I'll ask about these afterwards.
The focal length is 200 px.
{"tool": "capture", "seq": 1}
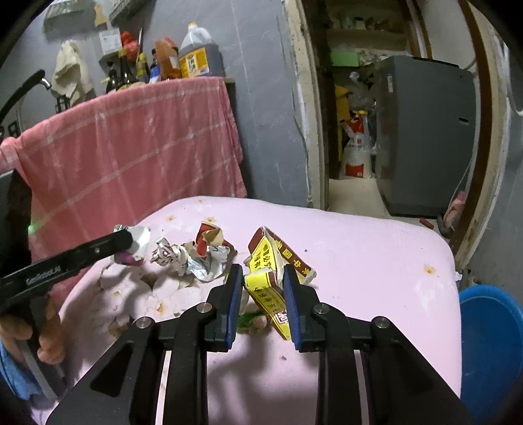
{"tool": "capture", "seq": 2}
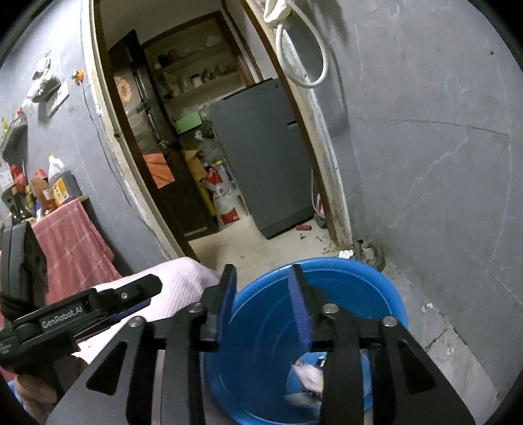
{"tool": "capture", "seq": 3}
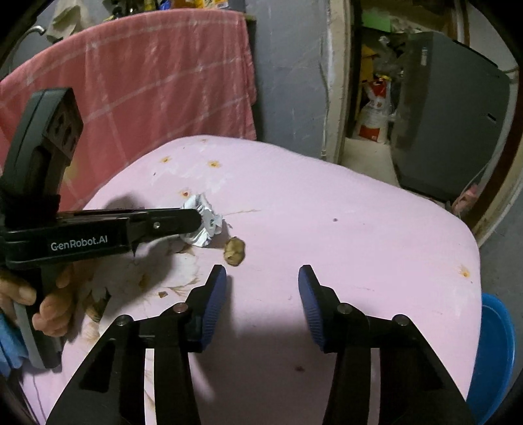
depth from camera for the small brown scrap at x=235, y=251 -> 14.4 centimetres.
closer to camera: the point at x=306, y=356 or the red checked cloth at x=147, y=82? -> The point at x=306, y=356.
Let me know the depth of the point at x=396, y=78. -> 87.4 centimetres.
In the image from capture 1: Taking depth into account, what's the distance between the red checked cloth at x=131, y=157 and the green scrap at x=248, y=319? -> 33.5 centimetres.
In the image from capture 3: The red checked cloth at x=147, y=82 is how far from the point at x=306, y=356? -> 38.5 centimetres.
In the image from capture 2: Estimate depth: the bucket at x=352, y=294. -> 27.1 centimetres.
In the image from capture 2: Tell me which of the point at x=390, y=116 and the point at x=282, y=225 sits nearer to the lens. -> The point at x=390, y=116.
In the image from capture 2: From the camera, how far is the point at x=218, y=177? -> 156.5 centimetres.
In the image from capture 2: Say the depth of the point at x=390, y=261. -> 70.0 centimetres.
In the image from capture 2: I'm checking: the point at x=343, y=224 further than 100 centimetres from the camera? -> No.
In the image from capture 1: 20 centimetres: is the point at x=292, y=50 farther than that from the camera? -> Yes.
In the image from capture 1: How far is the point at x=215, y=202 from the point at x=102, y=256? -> 20.0 centimetres.
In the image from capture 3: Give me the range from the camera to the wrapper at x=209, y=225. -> 14.8 centimetres.
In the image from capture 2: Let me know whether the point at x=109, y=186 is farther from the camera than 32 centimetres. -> Yes.
